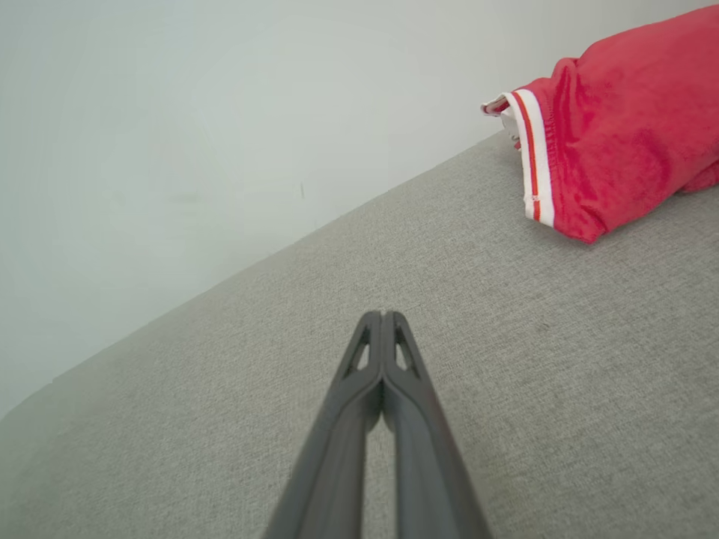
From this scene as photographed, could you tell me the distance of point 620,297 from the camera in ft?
0.576

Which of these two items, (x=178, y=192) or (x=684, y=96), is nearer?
(x=684, y=96)

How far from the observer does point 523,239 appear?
23.6cm

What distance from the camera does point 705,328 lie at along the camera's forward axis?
147mm

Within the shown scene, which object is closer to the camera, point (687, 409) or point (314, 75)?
point (687, 409)

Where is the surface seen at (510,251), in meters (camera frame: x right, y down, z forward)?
(0.098, -0.012, 0.235)

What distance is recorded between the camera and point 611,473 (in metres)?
0.131

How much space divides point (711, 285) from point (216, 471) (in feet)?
0.950

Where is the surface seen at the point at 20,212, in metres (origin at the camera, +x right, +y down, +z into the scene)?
(-0.560, -0.095, 0.634)

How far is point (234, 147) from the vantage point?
595 mm

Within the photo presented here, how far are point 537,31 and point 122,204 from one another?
0.709 metres

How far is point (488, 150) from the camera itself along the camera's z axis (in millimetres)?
364

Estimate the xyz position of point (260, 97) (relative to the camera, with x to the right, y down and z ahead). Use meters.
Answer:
(-0.146, -0.254, 0.558)

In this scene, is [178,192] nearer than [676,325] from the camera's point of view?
No

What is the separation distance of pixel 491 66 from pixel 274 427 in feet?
1.894

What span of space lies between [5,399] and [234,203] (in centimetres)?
76.1

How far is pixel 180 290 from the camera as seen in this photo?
72.8 cm

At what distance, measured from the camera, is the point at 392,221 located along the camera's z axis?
345 millimetres

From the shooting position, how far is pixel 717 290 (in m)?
0.156

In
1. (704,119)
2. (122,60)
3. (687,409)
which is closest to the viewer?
(687,409)

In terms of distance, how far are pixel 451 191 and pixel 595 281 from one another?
169 mm

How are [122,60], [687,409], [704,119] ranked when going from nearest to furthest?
[687,409], [704,119], [122,60]

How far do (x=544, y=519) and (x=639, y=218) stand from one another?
171 mm
